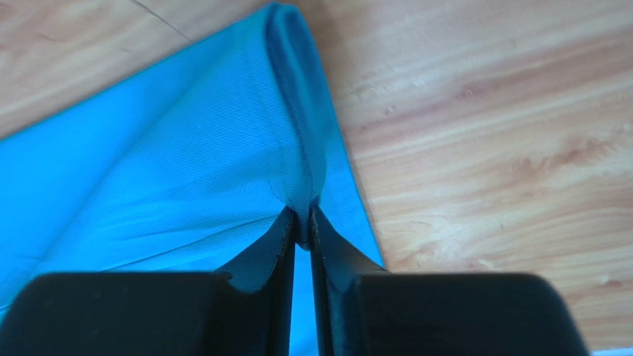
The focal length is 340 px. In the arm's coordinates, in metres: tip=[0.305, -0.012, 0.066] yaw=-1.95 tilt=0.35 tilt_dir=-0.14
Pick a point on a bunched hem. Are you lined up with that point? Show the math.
Bunched hem: at (290, 98)
Going straight down, the gripper lands at: (312, 152)
Offset right in the image ≈ -0.009 m
Offset up in the image ≈ 0.038 m
Image right, in the arm's axes = (cos(yaw), sin(yaw)) = (cos(-1.95), sin(-1.95)) = (-0.370, -0.929)
Image up, in the arm's axes = (-sin(yaw), cos(yaw)) = (0.929, -0.370)
Move = offset right · image right + offset up · image up = -0.009 · (-0.370, -0.929) + 0.038 · (0.929, -0.370) = (0.039, -0.006) m
Target = tip + move = (0.305, -0.012) + (0.039, -0.006) = (0.344, -0.018) m
Length of the move = √(0.039² + (-0.006)²) = 0.039 m
Lined up (within 0.02 m)? 0.039 ≥ 0.02, so no
